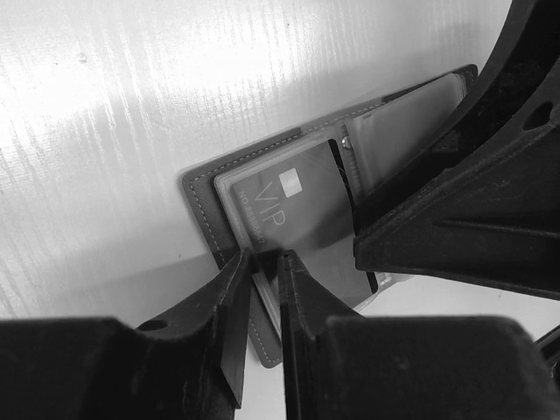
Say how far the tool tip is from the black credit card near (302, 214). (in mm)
25mm
